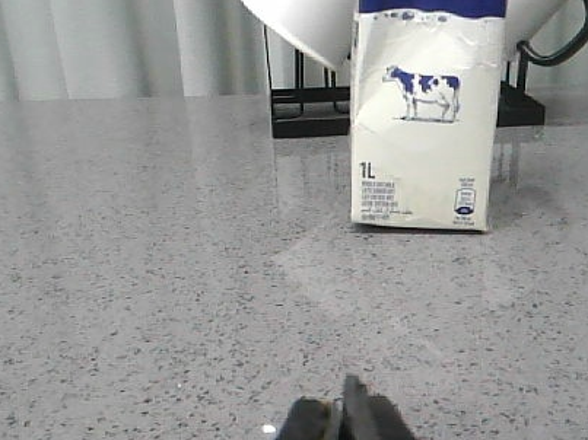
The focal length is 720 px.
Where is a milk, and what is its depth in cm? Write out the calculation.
Pixel: (428, 42)
Edges: (351, 87), (497, 98)
Size in pixels = sqrt((497 - 351)^2 + (98 - 87)^2) = 146 px
True size: about 7.2 cm
Distance = focal length * true size / size in pixels = 720 * 7.2 / 146 = 35.5 cm
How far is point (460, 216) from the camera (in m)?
0.381
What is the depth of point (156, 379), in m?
0.272
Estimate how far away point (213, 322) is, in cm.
31.0
